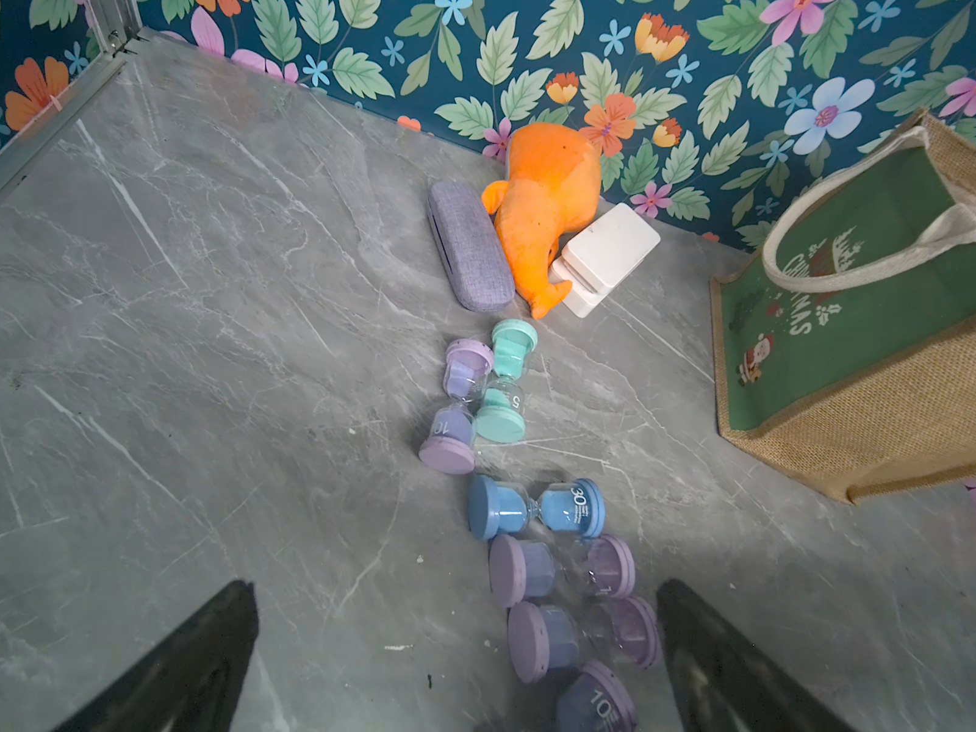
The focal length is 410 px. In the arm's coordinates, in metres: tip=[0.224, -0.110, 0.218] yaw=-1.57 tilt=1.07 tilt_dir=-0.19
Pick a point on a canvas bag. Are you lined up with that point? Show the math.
Canvas bag: pixel (886, 330)
Spot straight below the gripper: (357, 631)
Error right in the image ≈ 0.374 m
Error up in the image ≈ 0.190 m
Image right, in the arm's axes = (cos(yaw), sin(yaw)) = (cos(-1.57), sin(-1.57)) = (0.001, -1.000)
Image up, in the arm's axes = (-sin(yaw), cos(yaw)) = (1.000, 0.001)
Move = error right × image right + error up × image up = 0.374 × (0.001, -1.000) + 0.190 × (1.000, 0.001) = (0.190, -0.374) m
Target = tip + move = (0.224, -0.110) + (0.190, -0.374) = (0.414, -0.484) m
Distance to move = √(0.190² + (-0.374)²) = 0.419 m
Lined up (within 0.02 m)? 0.419 ≥ 0.02, so no
